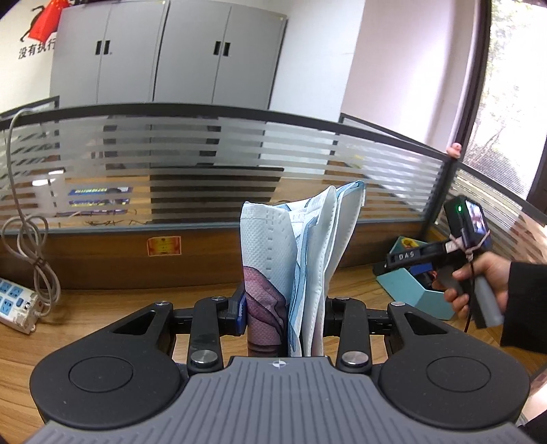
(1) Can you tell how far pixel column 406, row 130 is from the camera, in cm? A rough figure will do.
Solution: 139 cm
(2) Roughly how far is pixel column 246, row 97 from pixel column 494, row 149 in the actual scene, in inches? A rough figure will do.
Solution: 75 in
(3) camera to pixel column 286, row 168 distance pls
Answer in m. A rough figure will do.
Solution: 0.46 m
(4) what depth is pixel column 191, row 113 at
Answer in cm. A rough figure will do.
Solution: 34 cm
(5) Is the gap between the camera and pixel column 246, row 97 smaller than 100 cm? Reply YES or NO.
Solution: NO
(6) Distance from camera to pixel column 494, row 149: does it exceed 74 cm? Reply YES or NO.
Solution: YES
